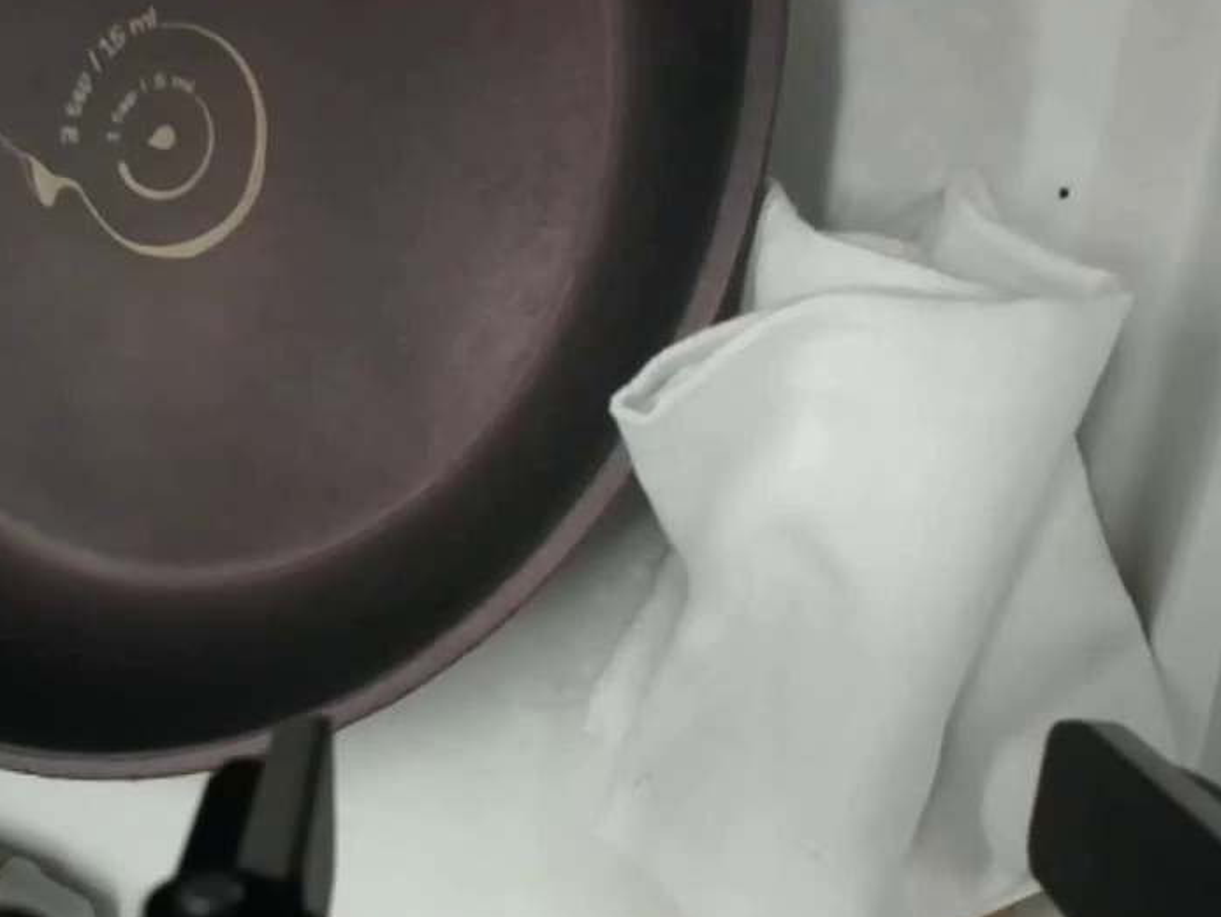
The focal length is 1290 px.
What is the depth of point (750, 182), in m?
0.235
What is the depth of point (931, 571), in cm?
23.1
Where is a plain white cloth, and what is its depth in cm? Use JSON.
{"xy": [884, 620], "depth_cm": 23.7}
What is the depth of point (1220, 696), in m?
0.268
